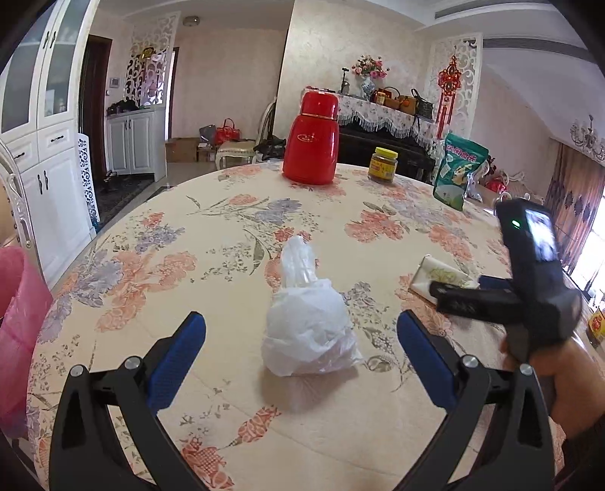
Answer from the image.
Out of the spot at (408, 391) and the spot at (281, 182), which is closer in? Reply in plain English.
The spot at (408, 391).
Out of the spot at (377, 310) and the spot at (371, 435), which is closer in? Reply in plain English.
The spot at (371, 435).
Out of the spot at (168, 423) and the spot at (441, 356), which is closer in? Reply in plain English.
The spot at (441, 356).
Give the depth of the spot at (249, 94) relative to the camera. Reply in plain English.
I'd say 309.6 cm.
